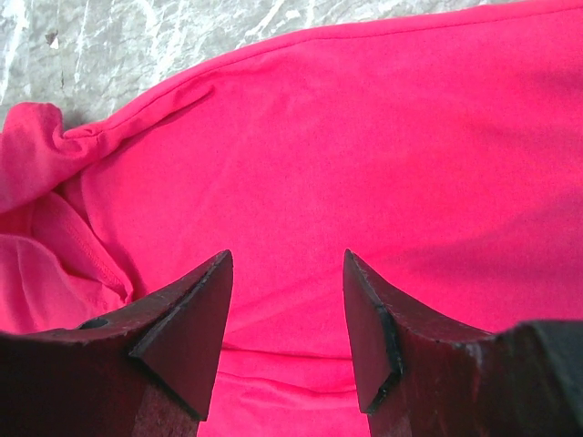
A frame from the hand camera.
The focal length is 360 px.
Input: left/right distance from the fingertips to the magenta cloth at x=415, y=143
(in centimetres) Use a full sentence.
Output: Taken left-right from the claw, the magenta cloth at x=415, y=143 is located 7.4 centimeters to the right.
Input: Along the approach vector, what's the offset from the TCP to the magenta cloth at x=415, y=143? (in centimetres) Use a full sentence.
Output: The forward distance from the fingertips along the gripper's pointing direction to the magenta cloth at x=415, y=143 is 8.8 centimeters.
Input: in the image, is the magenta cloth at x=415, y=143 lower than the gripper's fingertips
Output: No.
